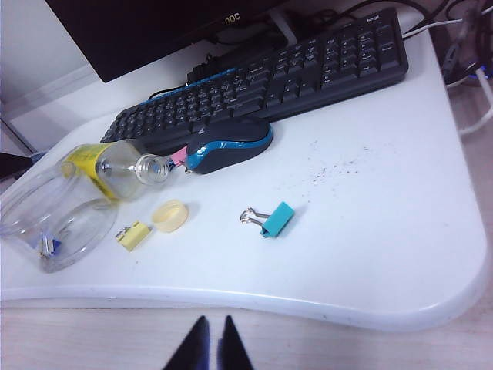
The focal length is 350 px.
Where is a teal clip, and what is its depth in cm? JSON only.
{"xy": [276, 221], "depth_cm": 24.6}
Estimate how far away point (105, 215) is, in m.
0.380
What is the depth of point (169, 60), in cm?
64.8
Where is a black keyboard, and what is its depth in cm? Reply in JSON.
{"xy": [348, 62], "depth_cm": 36.4}
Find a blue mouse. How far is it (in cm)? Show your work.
Pixel: (229, 142)
Edge pixels: (187, 156), (270, 127)
Span in pixels = sqrt((270 - 187)**2 + (156 - 127)**2) = 88 px
Actual span ~ 9.1 cm
Distance = focal length * actual span / span in pixels = 350 * 9.1 / 88 = 36.2 cm
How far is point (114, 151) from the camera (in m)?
0.381
